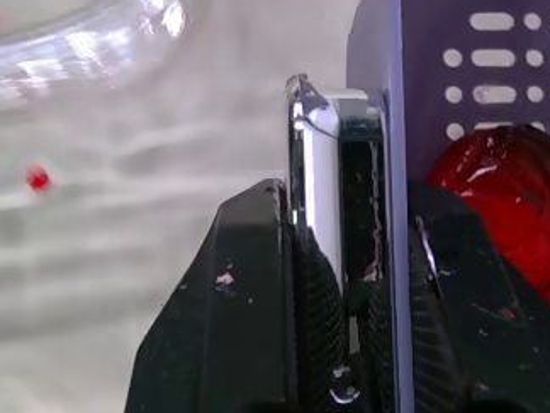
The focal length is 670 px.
**Could you work out the distance between the spot at pixel <11, 223> and the spot at pixel <114, 62>? Answer in mm.**
49 mm

**Seen from the camera, which is farther off, the spot at pixel <515, 322> or the spot at pixel <21, 221>?**
the spot at pixel <21, 221>

**depth of the spot at pixel <89, 286>
Answer in mm.**
171 mm

**depth from camera for the spot at pixel <338, 223>
Answer in mm.**
77 mm

**How far away from the viewer does the spot at pixel <114, 62> sit? Answer in mm.**
173 mm

**Give the depth of the spot at pixel <11, 223> relative to the camera. Answer in mm.**
170 mm

**Roughly how far is the spot at pixel <89, 286> from the spot at pixel <21, 221> in the actual scene? Answer in mm.**
24 mm

